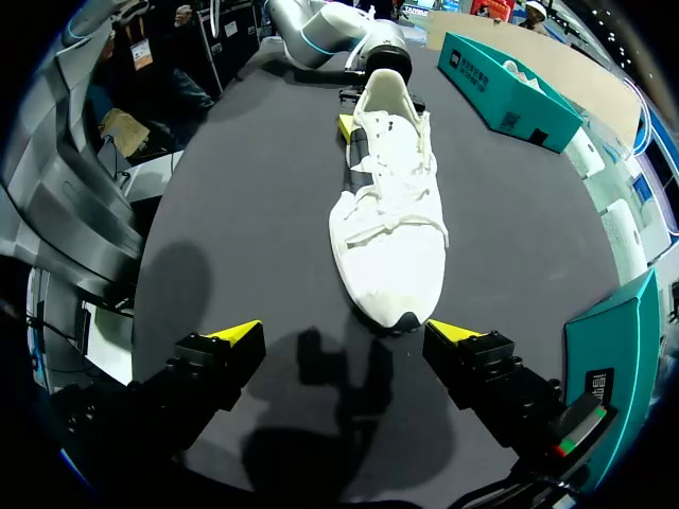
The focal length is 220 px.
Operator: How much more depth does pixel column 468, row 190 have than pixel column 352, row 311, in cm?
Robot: 6.8
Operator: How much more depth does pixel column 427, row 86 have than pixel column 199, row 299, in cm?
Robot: 20.9
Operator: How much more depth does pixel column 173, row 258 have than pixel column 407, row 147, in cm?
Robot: 3.2
